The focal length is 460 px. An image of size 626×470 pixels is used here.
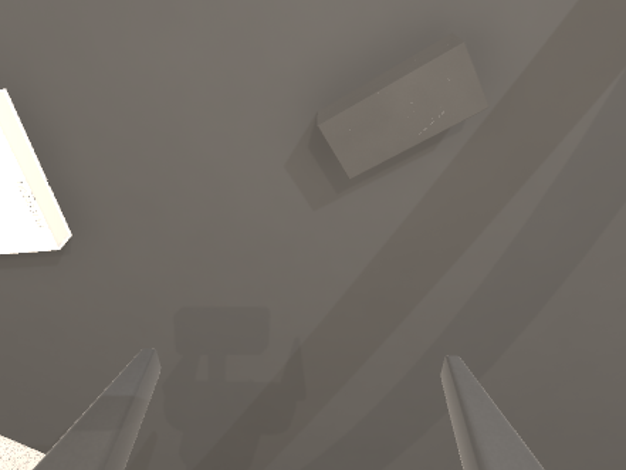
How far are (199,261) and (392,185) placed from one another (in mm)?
175

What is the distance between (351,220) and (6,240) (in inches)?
10.75

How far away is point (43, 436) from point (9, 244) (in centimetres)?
29.9

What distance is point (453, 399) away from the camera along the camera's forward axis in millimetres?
113

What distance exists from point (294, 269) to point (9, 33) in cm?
26.2

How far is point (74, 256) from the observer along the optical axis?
39.7 cm

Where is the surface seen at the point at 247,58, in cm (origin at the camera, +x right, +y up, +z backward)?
(-4.3, 11.6, -30.9)

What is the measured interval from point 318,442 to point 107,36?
1.492ft

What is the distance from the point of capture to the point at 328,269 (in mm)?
398

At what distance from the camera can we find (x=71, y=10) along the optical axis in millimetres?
295

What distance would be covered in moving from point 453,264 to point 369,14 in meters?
0.208

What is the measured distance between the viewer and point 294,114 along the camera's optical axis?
0.328m

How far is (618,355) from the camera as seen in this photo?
445mm

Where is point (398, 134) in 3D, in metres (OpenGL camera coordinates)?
(0.055, 0.064, -0.300)

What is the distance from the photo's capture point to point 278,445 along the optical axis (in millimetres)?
535

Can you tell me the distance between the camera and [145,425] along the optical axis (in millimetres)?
521

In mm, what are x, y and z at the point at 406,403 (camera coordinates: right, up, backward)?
(99, -179, -490)

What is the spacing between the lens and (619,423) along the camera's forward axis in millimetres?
499
